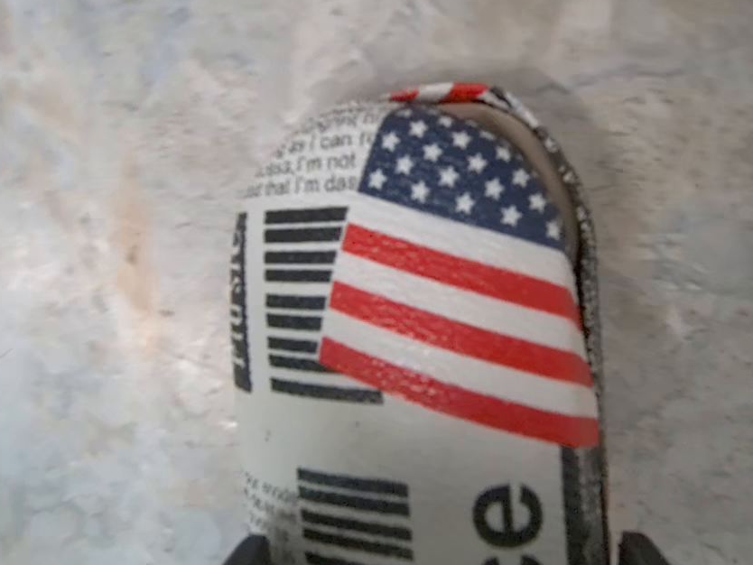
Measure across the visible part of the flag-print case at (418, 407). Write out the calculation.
Actual size: about 4.9 cm
Edge pixels: (238, 416), (597, 399)
Apparent size = sqrt((597 - 238)^2 + (416 - 399)^2) = 359 px
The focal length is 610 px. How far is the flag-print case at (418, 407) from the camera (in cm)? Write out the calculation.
Distance = focal length * actual size / apparent size = 610 * 4.9 / 359 = 8.3 cm
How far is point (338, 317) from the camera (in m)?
0.080
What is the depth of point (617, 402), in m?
0.121
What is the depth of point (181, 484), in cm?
11.8
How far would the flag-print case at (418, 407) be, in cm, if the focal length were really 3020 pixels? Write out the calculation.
Distance = focal length * actual size / apparent size = 3020 * 4.9 / 359 = 41.2 cm
